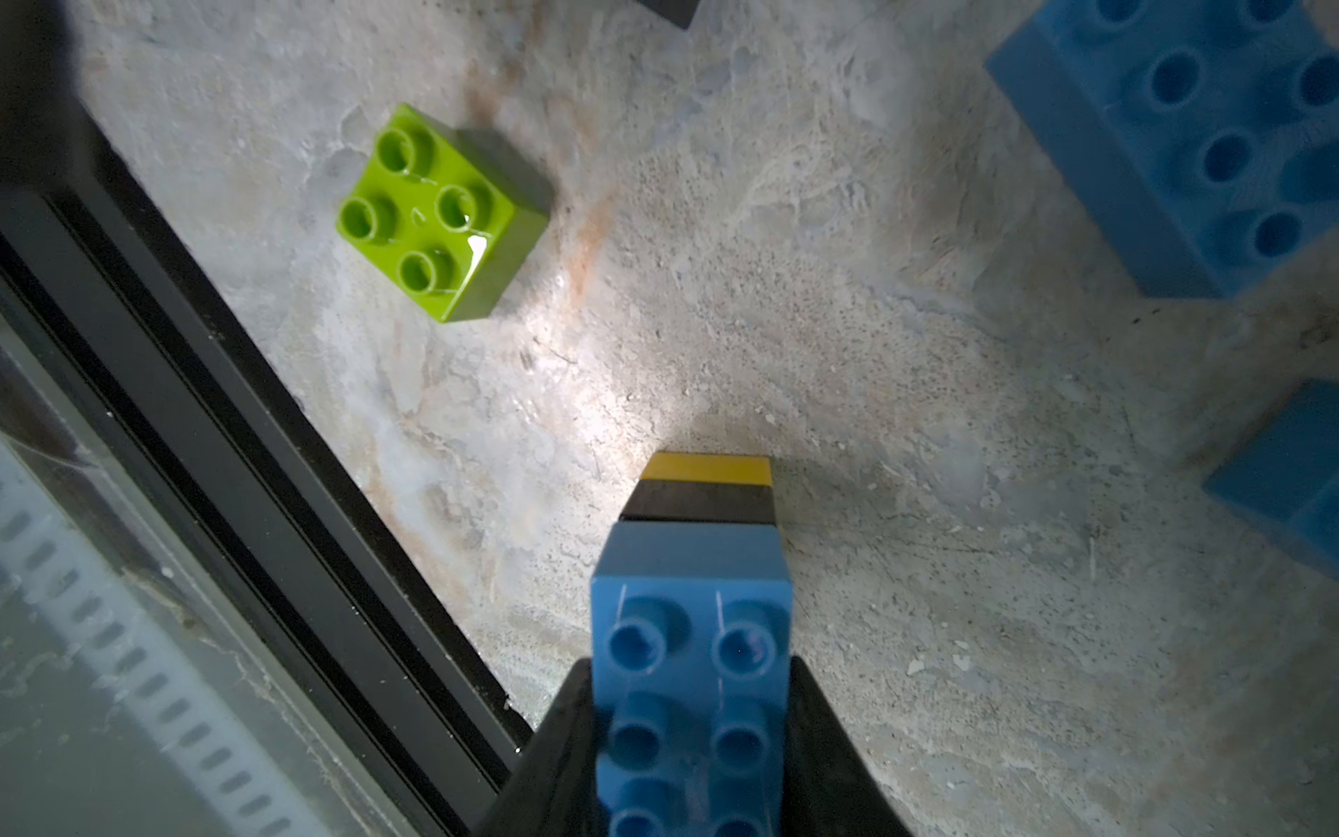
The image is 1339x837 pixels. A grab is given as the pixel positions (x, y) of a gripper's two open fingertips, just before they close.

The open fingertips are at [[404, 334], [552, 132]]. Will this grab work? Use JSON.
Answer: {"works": true}

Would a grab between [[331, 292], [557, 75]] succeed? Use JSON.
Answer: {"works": true}

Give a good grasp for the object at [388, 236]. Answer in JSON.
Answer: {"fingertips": [[367, 136], [543, 306]]}

